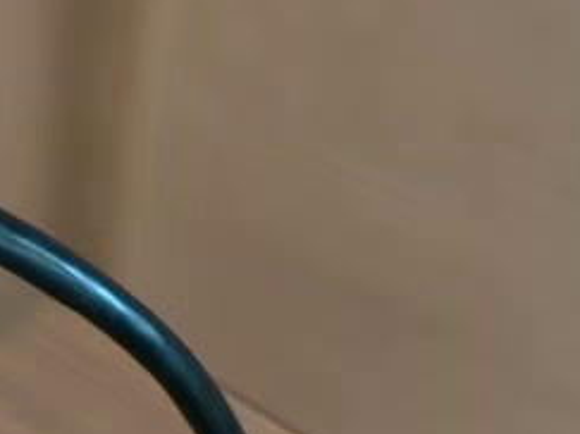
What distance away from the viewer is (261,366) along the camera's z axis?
53.1 centimetres

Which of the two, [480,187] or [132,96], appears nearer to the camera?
[480,187]

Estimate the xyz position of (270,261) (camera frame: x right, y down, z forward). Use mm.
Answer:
(-12, 28, 478)

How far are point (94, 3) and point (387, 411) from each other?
30.5cm

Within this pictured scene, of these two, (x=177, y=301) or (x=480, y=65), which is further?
(x=177, y=301)

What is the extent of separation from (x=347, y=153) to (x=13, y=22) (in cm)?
20.7

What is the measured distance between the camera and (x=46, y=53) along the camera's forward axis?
481 millimetres

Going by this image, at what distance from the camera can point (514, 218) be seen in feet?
1.261

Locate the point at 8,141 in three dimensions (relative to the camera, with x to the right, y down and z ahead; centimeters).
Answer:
(-18.3, -4.8, 50.2)

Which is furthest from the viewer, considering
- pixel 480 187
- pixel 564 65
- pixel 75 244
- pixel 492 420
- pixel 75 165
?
pixel 75 244

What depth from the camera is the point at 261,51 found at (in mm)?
409

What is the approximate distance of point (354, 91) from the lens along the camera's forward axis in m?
0.393

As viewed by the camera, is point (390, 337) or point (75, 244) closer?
point (390, 337)

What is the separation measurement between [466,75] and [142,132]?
0.680 ft

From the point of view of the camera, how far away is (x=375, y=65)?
38.0 centimetres

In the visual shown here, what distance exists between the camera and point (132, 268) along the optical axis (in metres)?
0.548

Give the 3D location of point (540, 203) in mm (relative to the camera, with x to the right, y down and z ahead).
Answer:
(119, -6, 375)

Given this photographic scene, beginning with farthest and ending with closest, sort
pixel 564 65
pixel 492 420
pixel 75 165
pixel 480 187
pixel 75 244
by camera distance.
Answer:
pixel 75 244 → pixel 75 165 → pixel 492 420 → pixel 480 187 → pixel 564 65

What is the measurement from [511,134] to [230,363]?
0.893ft

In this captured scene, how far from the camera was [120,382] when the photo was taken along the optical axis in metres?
0.544

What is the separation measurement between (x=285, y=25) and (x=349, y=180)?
88mm

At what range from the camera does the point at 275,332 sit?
0.509 meters

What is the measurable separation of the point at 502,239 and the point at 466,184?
34 millimetres
